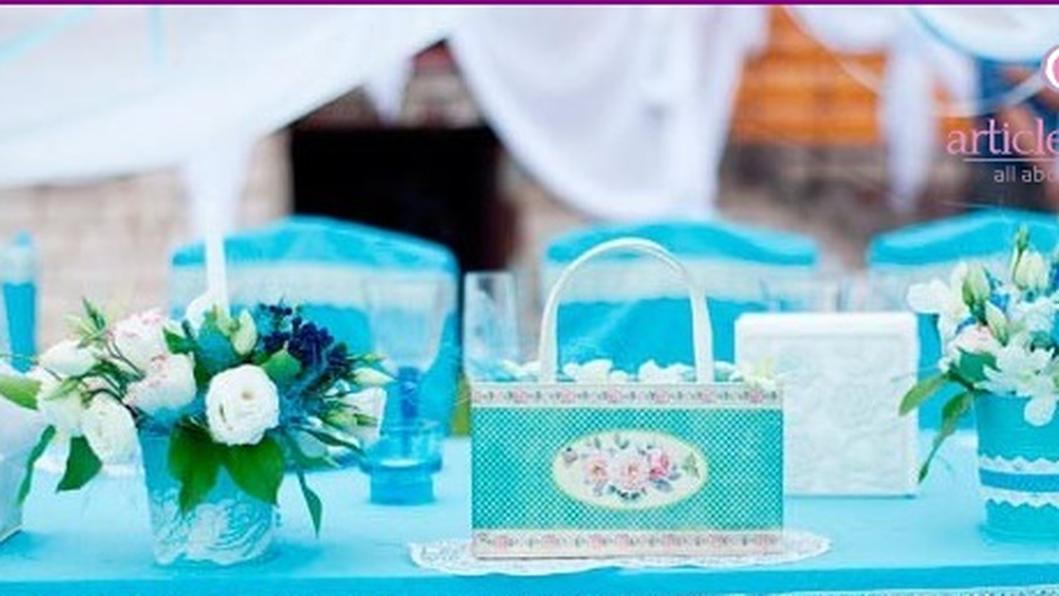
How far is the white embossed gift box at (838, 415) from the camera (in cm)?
179.4
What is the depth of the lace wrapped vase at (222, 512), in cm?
149.4
